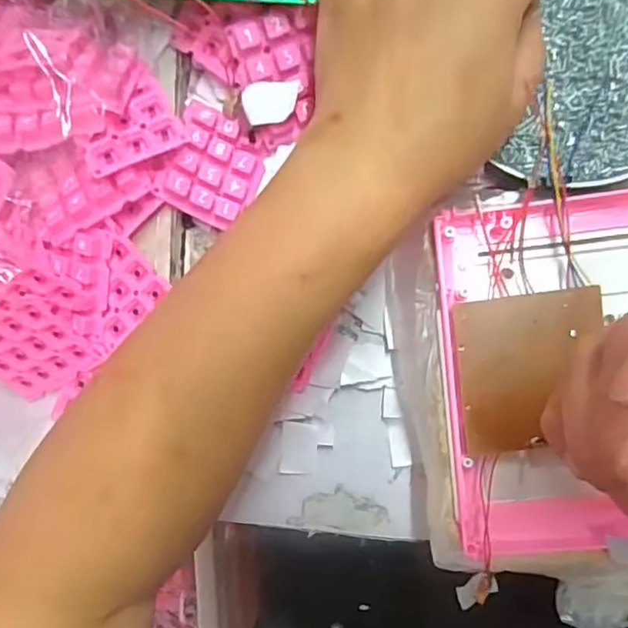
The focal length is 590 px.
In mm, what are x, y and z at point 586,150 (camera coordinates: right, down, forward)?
(135, -77, 308)

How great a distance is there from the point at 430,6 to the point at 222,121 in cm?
13.9

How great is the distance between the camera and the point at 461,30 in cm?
23.0

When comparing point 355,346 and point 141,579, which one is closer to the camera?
point 141,579

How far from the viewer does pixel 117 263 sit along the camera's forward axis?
0.321m

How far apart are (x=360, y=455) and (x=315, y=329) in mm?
113

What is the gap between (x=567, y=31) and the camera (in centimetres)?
31.3

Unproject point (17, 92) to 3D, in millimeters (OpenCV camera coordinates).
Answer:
(-143, -103, 306)

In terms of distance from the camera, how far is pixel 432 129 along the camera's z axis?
0.234 metres

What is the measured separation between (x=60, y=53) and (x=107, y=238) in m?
0.086

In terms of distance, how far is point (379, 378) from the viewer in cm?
31.7

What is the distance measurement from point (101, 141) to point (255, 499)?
0.202 m

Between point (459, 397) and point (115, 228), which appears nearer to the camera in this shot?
point (459, 397)

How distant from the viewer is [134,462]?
0.215 meters

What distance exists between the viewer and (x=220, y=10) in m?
0.323

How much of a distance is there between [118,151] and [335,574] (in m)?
0.309

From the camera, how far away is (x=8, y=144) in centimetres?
30.7

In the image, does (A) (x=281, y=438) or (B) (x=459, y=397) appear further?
(A) (x=281, y=438)

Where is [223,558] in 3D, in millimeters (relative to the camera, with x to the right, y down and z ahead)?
(-102, 280, 640)

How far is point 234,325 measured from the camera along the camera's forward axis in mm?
225

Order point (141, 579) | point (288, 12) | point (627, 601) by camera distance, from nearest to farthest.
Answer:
point (141, 579)
point (627, 601)
point (288, 12)

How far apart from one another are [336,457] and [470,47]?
20.3cm

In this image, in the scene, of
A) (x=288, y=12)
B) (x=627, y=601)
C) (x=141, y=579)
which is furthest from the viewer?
(x=288, y=12)
